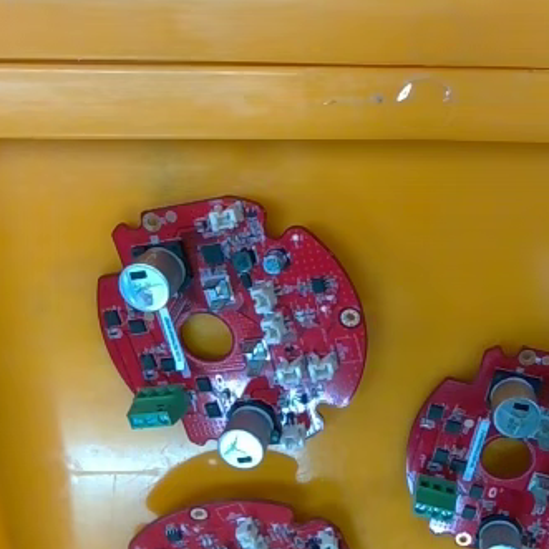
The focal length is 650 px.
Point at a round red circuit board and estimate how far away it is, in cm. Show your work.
Pixel: (301, 335)
Endpoints: (98, 311), (366, 331)
Size in the image = √((366 − 98)² + (331 − 311)²) = 269 px
Physical size ≈ 9.1 cm
Depth = focal length × physical size ÷ size in the image = 650 × 9.1 ÷ 269 = 22.0 cm
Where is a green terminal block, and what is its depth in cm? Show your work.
Pixel: (161, 405)
Endpoints: (130, 408), (188, 408)
Size in the image = 188 − 130 = 58 px
Physical size ≈ 1.9 cm
Depth = focal length × physical size ÷ size in the image = 650 × 1.9 ÷ 58 = 21.3 cm
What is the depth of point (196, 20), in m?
0.130
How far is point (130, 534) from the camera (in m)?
0.265
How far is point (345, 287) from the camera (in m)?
0.207
